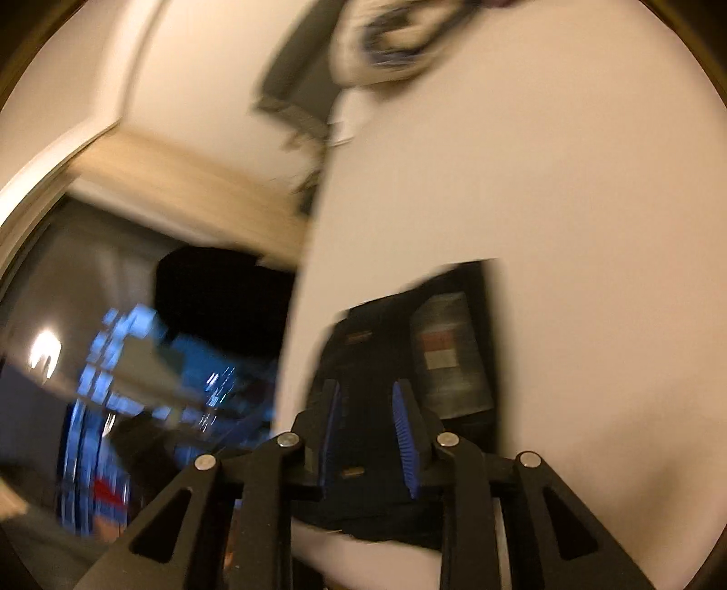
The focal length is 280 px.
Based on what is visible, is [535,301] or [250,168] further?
[250,168]

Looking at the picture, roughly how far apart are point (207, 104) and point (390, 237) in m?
2.258

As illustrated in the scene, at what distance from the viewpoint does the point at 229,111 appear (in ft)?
5.245

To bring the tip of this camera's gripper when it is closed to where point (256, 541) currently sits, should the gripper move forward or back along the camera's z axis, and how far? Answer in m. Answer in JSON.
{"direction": "back", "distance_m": 0.086}

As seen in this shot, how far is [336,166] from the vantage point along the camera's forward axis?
3.524 feet

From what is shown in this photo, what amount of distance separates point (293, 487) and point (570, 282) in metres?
0.221

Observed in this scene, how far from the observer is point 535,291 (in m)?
0.199

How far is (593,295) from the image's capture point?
0.152 m

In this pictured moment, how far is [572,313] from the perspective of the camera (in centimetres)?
16.4

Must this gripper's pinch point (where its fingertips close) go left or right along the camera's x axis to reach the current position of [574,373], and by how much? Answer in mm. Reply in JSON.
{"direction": "right", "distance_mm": 146}

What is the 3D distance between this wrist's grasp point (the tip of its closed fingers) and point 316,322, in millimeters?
475

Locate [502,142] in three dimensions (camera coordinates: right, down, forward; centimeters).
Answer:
(18.1, -22.2, 28.0)

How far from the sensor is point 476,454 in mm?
72

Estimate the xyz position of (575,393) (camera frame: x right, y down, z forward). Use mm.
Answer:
(146, 55, 145)

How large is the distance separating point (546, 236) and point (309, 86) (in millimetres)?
2057

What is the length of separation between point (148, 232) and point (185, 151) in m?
0.811

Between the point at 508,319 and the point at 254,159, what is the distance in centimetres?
245.5

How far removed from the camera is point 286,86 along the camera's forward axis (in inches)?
57.10

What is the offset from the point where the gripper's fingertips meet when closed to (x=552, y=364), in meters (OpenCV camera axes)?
(0.138, 0.001, 0.038)

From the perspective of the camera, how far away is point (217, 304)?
117.5 cm

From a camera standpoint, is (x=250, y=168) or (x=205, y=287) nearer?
(x=205, y=287)

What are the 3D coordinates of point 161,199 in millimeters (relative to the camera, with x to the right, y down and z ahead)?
(-1358, -761, 1399)

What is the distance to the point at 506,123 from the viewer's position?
0.917 ft

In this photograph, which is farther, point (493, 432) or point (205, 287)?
point (205, 287)

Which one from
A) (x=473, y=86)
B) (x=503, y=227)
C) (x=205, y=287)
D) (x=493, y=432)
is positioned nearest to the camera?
(x=493, y=432)

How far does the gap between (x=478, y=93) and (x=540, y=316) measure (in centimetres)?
44.1

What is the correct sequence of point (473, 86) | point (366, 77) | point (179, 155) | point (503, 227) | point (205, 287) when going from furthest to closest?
point (179, 155) > point (205, 287) > point (366, 77) > point (473, 86) > point (503, 227)
